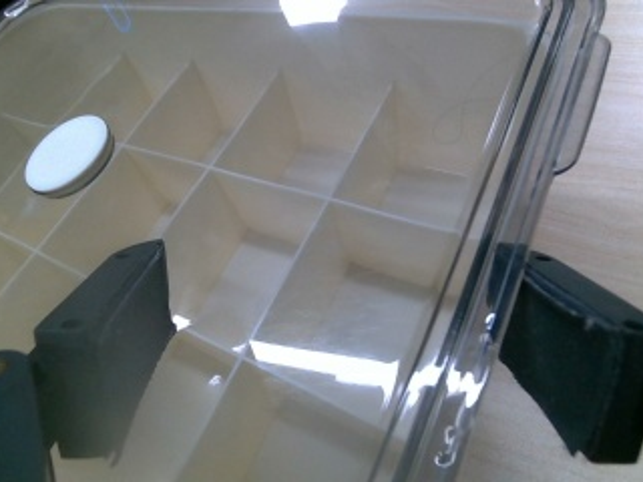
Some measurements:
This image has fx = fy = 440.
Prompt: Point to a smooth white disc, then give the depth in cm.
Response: column 67, row 153, 16 cm

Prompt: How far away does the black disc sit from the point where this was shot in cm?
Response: I'd need a view that shows the black disc, and this one doesn't.

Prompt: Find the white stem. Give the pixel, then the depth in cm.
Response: I don't see the white stem anywhere in the frame.

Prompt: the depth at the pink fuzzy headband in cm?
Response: I can't tell, because I don't see any pink fuzzy headband.

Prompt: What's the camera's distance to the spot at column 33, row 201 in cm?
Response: 23 cm

